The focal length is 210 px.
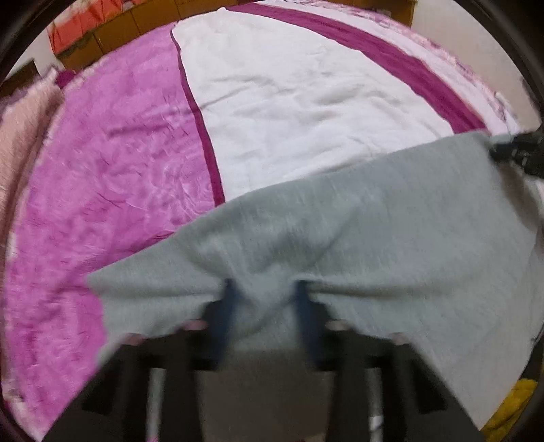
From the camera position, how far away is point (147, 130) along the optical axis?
185 mm

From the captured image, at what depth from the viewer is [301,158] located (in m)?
0.143

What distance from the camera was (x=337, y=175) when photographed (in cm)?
13.2

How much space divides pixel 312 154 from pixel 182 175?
0.102 metres

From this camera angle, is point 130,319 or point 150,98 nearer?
point 130,319

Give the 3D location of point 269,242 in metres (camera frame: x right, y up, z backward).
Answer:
(0.003, -0.006, -0.117)

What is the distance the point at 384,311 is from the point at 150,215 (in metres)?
0.169

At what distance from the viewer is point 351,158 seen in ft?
0.459

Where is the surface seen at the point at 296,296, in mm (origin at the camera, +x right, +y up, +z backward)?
(17, -34, -105)

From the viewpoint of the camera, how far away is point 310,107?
0.166 m

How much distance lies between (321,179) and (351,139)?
0.178 ft

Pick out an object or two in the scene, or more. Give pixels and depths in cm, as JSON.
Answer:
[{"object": "bed cover", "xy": [305, 102], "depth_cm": 17.0}]

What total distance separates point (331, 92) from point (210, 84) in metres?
0.141

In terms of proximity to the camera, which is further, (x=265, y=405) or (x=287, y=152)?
(x=287, y=152)

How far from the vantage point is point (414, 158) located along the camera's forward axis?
0.445 feet

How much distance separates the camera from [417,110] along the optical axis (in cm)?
16.0

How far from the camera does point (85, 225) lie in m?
0.144
